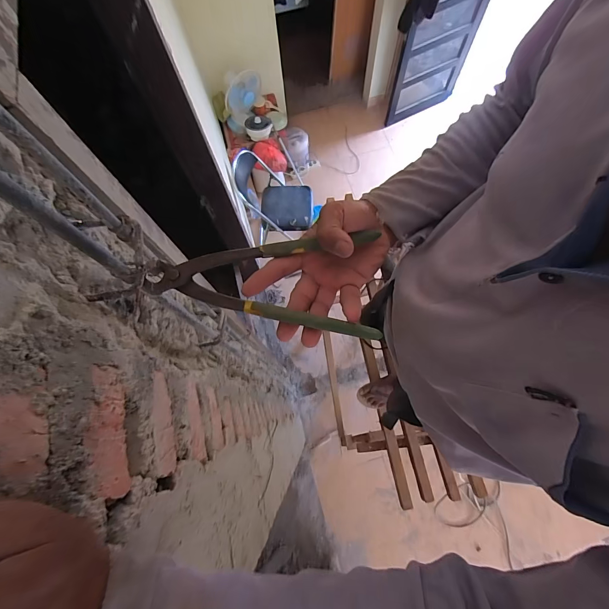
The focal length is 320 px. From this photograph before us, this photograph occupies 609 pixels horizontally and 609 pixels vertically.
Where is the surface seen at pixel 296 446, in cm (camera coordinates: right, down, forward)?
(-4.8, 95.4, 218.8)

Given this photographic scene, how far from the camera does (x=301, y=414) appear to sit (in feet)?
7.326

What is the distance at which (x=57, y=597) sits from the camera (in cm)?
13.0

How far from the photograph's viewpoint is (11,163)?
239mm

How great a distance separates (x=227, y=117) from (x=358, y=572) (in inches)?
106.35

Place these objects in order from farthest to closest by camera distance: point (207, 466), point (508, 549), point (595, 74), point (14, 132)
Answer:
point (508, 549) > point (207, 466) > point (14, 132) > point (595, 74)

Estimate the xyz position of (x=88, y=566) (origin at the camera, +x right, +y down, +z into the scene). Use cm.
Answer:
(-9.5, 11.5, 14.4)

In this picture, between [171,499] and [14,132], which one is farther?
[171,499]

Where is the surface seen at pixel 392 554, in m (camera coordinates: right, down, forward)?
(0.542, 1.527, 1.963)

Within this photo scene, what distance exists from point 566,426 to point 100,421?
0.295 metres

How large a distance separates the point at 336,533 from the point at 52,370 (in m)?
2.319

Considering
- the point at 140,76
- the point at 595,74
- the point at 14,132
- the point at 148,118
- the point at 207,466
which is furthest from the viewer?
the point at 148,118

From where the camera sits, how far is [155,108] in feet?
3.765

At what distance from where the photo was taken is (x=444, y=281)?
289 mm

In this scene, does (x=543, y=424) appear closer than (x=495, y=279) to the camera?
Yes

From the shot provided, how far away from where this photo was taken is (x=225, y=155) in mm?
2255

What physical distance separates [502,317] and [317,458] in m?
2.227

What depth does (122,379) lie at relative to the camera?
0.272m

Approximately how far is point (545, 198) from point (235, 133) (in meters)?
2.651

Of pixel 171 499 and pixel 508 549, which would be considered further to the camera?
pixel 508 549

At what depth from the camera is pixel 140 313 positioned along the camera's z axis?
1.261 ft

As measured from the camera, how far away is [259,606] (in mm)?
173

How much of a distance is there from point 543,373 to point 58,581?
0.831 feet
